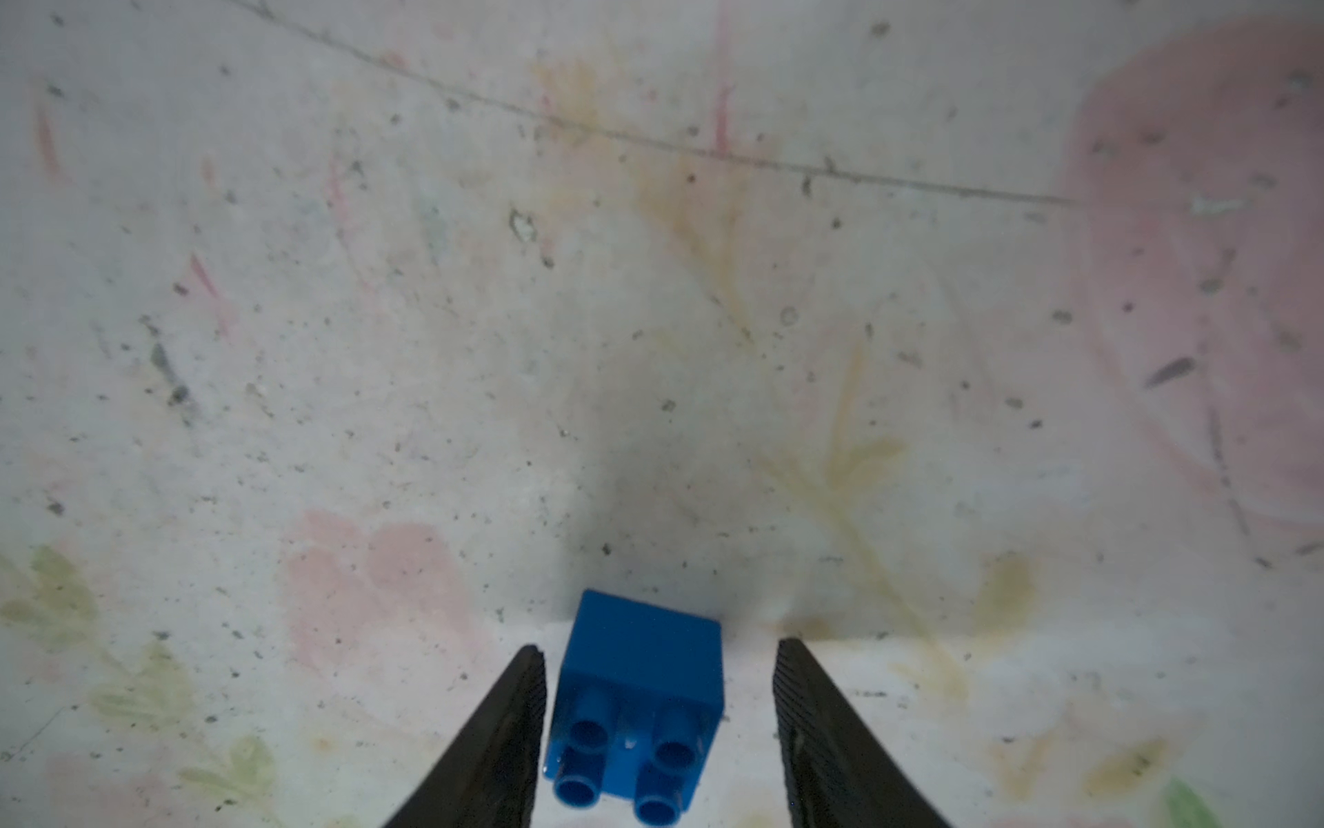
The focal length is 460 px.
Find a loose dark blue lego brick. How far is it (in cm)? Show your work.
Position in the image: (637, 695)
Edges: (557, 692), (716, 732)
Apparent size = √((716 − 557)² + (732 − 692)²) = 164 px
Real size ≈ 3.1 cm
Depth = focal length × real size / apparent size = 460 × 3.1 / 164 = 8.7 cm
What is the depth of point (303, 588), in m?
0.111
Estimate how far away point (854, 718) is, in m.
0.072
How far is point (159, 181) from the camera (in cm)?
8.1
